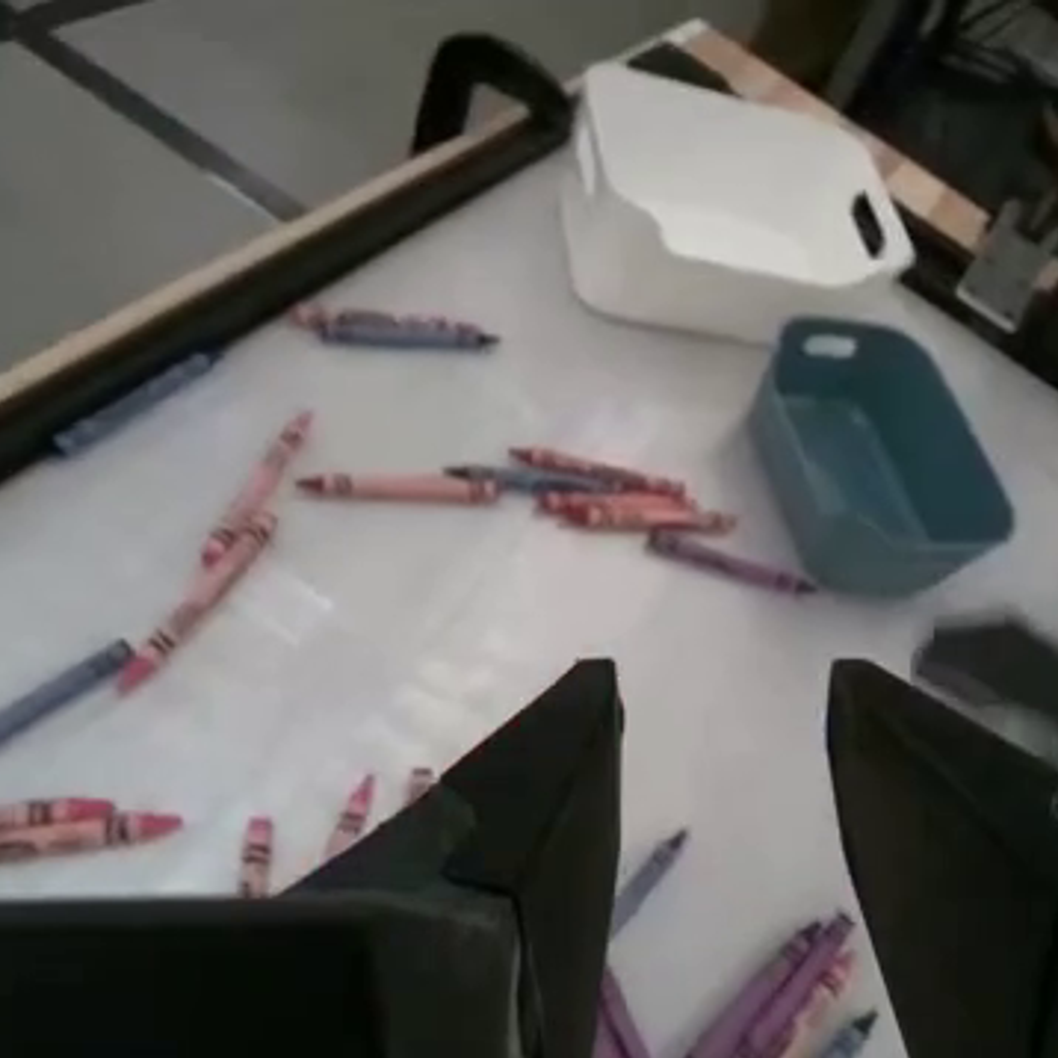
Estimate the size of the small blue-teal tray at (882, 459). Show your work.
Real size ≈ 16.7 cm
Edges: (792, 321), (934, 583)
Apparent size = sqrt((934 - 792)^2 + (583 - 321)^2) = 298 px
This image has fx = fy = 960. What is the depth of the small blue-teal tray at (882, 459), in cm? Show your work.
Depth = focal length * real size / apparent size = 960 * 16.7 / 298 = 53.8 cm
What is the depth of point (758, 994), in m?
0.36
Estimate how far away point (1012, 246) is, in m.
0.72
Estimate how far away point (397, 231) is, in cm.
53.0
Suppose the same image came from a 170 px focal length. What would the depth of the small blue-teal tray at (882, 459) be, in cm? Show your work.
Depth = focal length * real size / apparent size = 170 * 16.7 / 298 = 9.5 cm
